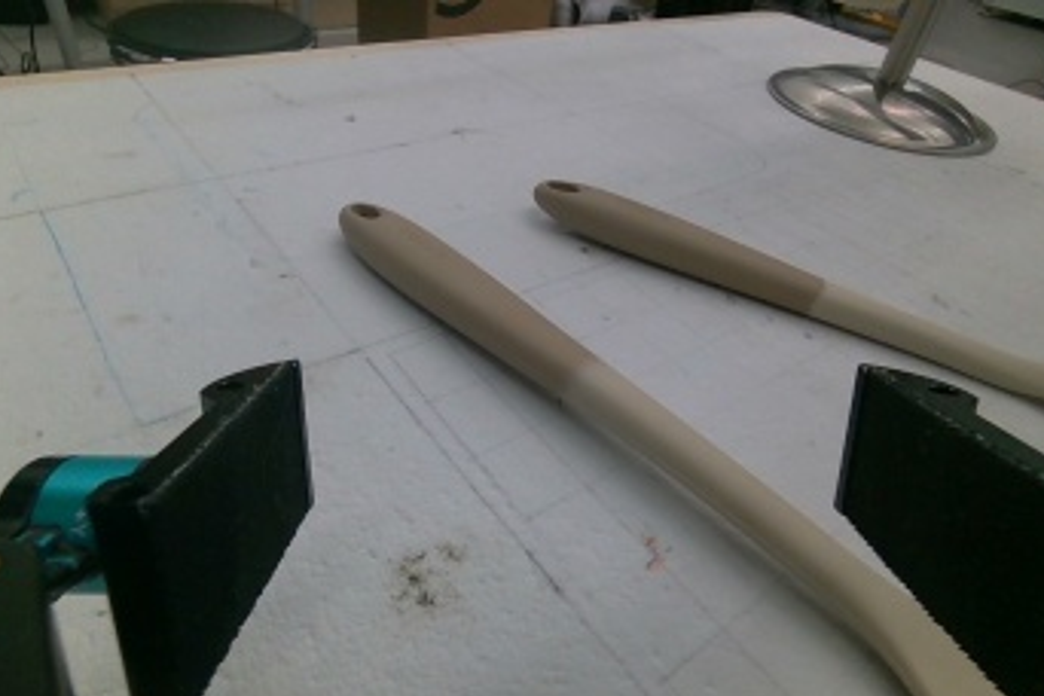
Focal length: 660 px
Operator: length the handle located at <602, 215> please
Robot: About 11.4 cm.
Operator: To grasp the handle located at <602, 215>, what opening width is needed?
Robot: About 1.9 cm.
